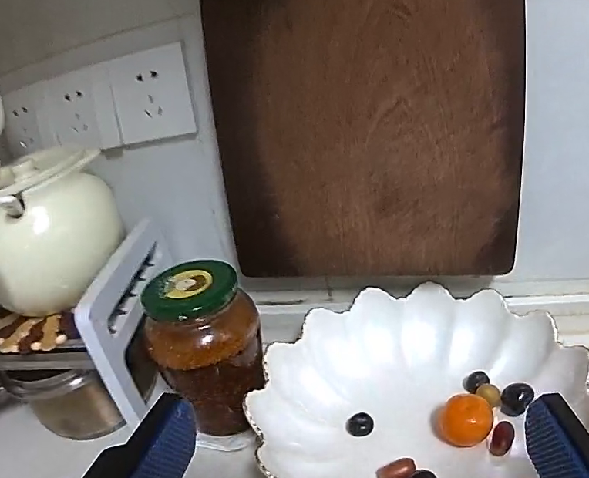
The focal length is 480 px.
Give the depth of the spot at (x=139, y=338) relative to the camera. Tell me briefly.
The camera depth at the spot at (x=139, y=338) is 401 millimetres.

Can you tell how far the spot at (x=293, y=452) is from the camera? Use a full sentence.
The range from the camera to the spot at (x=293, y=452) is 352 millimetres.

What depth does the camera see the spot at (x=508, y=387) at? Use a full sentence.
The z-distance from the camera to the spot at (x=508, y=387) is 371 millimetres.

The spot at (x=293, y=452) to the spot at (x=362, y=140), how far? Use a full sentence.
Measured point to point, the spot at (x=293, y=452) and the spot at (x=362, y=140) are 264 millimetres apart.

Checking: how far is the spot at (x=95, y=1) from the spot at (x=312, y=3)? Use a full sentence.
The spot at (x=95, y=1) and the spot at (x=312, y=3) sit about 226 millimetres from each other.

